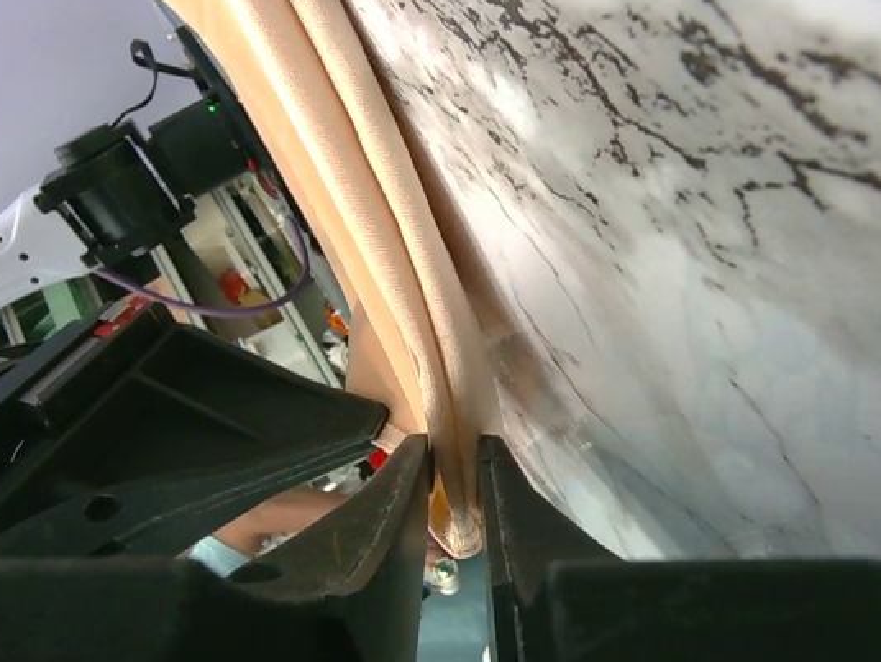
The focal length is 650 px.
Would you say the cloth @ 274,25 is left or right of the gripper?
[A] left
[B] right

A

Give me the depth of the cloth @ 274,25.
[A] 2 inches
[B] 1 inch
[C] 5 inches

C

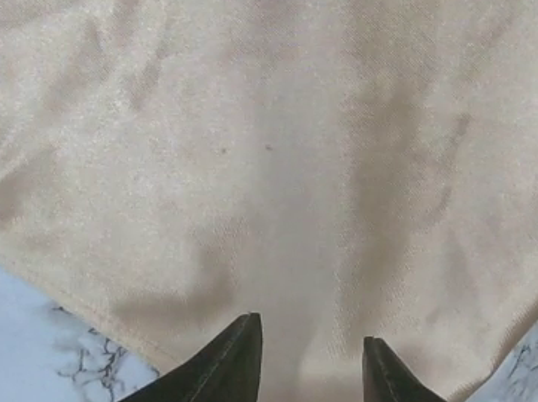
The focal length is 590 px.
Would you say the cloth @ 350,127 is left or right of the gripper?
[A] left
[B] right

B

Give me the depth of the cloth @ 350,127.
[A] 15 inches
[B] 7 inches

B

